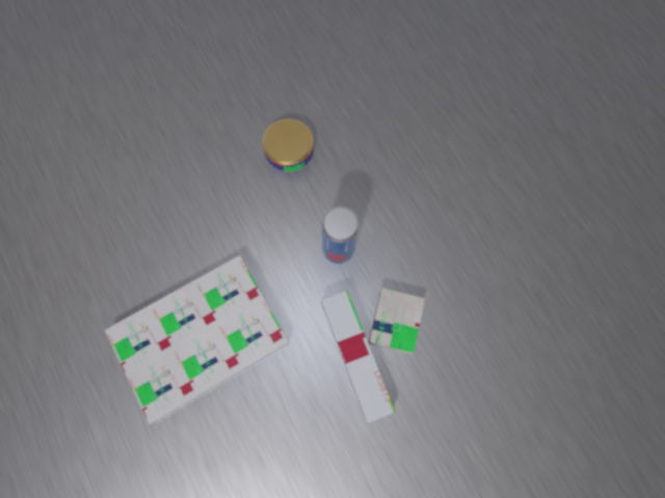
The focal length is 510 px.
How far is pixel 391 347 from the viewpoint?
2.493 feet

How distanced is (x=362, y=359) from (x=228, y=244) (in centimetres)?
28.7

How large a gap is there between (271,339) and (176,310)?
15.2cm

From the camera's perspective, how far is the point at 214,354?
74.9cm

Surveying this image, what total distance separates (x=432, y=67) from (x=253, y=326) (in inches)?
22.13

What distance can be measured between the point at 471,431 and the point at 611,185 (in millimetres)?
479

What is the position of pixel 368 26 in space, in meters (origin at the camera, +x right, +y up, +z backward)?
(0.067, 0.415, -0.941)

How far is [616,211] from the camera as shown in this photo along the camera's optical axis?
85.1 cm

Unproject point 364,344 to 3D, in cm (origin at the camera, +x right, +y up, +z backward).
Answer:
(4.7, -14.3, -75.0)

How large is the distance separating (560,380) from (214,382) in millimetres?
525

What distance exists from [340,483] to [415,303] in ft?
0.940

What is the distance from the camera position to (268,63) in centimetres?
91.8

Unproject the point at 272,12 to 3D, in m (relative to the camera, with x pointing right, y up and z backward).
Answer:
(-0.112, 0.443, -0.946)

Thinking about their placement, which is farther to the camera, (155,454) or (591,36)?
(591,36)

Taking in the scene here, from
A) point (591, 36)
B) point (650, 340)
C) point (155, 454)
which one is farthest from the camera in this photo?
point (591, 36)

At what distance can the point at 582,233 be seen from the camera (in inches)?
33.06

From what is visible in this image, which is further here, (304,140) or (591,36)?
(591,36)

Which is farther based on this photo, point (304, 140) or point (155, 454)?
point (304, 140)

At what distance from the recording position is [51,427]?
751mm

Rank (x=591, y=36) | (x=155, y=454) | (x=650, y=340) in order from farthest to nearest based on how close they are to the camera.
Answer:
(x=591, y=36) > (x=650, y=340) > (x=155, y=454)

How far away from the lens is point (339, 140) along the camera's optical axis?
0.879 m

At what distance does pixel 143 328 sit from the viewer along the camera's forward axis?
2.486 ft

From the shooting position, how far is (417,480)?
0.738 meters
